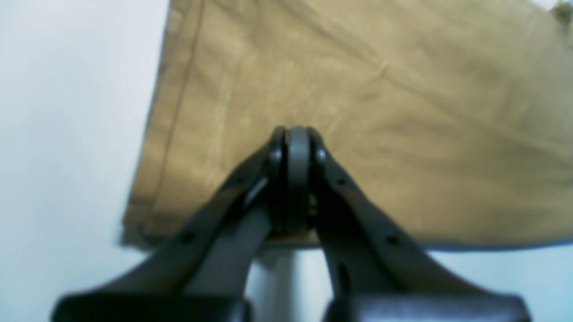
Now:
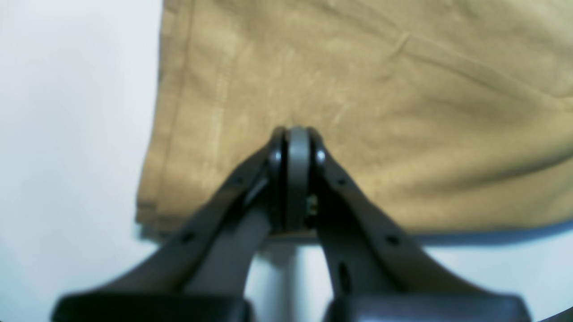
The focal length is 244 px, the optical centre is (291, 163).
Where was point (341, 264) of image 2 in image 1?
on the gripper
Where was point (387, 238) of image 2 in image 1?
on the gripper
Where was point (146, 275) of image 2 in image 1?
on the gripper
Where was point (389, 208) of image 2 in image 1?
hidden
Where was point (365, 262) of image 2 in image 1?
on the gripper
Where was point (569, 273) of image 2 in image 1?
out of view
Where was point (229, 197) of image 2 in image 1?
on the gripper
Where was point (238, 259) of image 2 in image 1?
on the gripper
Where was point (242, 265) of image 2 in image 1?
on the gripper
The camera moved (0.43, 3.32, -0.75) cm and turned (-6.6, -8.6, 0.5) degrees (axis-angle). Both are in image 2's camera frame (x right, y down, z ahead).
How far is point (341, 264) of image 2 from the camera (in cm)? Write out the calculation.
Match in image 1: it moves with the camera, so can't triangulate
Depth by eye ≈ 8.0 cm
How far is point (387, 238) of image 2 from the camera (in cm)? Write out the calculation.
Match in image 1: it moves with the camera, so can't triangulate
Depth by eye ≈ 6.4 cm
